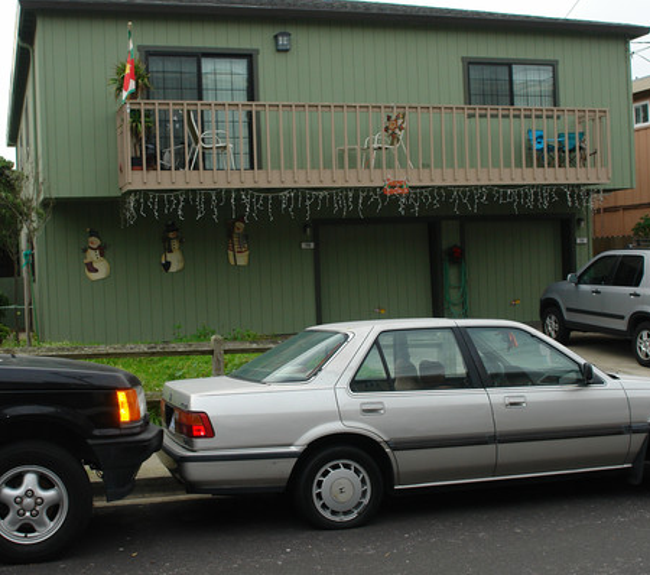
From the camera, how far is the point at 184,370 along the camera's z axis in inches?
385

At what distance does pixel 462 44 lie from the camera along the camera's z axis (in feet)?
52.1

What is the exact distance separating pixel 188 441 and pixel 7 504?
117 cm

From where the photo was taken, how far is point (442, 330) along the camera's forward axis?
6.44 m

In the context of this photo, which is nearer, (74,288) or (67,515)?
(67,515)

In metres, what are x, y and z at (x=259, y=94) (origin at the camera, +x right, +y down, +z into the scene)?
(-1.10, -3.24, 14.75)

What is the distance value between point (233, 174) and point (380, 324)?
24.5ft

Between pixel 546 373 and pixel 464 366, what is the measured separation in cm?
64

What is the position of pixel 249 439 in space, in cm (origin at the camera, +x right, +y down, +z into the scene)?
(-49, 98, 572)

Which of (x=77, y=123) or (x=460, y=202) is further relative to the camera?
(x=460, y=202)

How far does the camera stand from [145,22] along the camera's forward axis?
1420 cm

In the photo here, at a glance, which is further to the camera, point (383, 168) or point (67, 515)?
point (383, 168)

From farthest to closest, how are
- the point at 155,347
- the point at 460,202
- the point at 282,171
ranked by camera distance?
the point at 460,202 → the point at 282,171 → the point at 155,347

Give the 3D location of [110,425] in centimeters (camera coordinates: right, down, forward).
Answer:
(-132, 85, 547)

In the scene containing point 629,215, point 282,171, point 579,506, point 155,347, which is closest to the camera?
point 579,506

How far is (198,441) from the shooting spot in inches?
225

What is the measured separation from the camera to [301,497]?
583cm

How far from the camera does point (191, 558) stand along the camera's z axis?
213 inches

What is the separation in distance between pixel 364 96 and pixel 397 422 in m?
10.3

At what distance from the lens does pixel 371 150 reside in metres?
14.2

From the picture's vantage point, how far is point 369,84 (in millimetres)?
15398

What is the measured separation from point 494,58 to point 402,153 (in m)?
2.79

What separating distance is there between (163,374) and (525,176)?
768 centimetres
